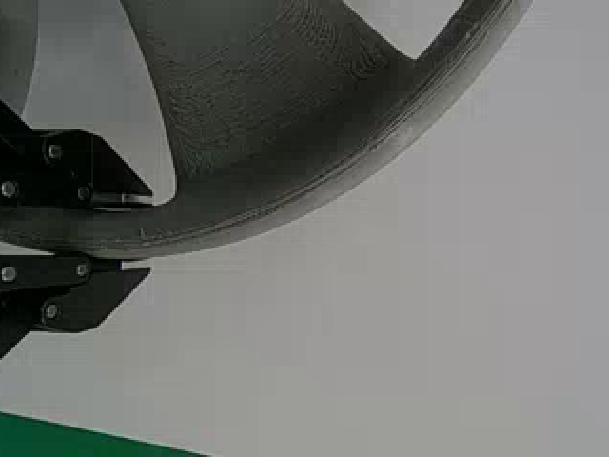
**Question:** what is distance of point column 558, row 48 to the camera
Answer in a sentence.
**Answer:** In camera coordinates, point column 558, row 48 has a depth of 8.0 in.

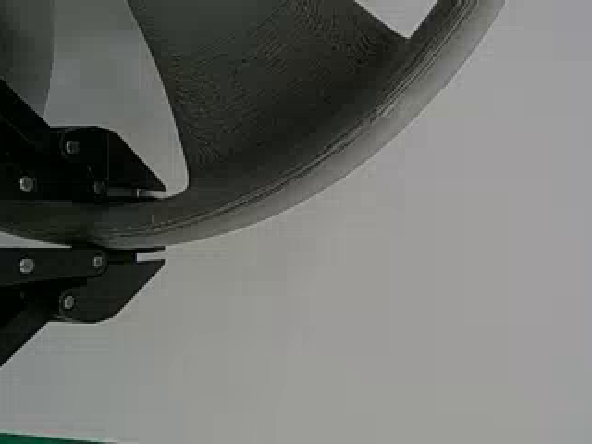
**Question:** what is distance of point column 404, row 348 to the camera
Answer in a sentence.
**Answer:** In camera coordinates, point column 404, row 348 has a depth of 9.3 in.

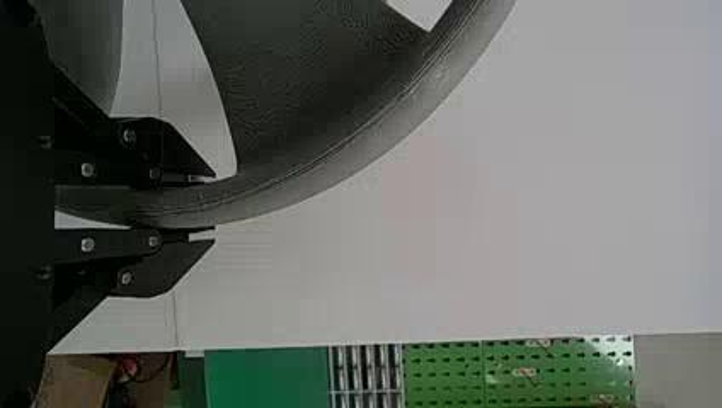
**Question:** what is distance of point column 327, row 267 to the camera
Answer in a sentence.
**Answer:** In camera coordinates, point column 327, row 267 has a depth of 14.6 in.

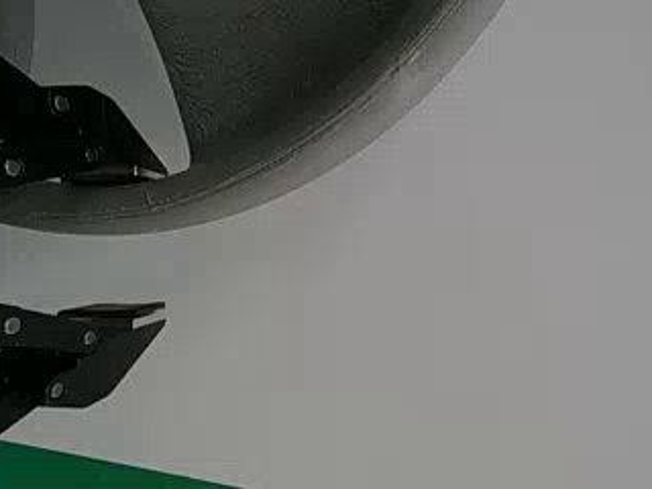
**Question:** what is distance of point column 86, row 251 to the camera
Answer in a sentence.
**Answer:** In camera coordinates, point column 86, row 251 has a depth of 9.5 in.

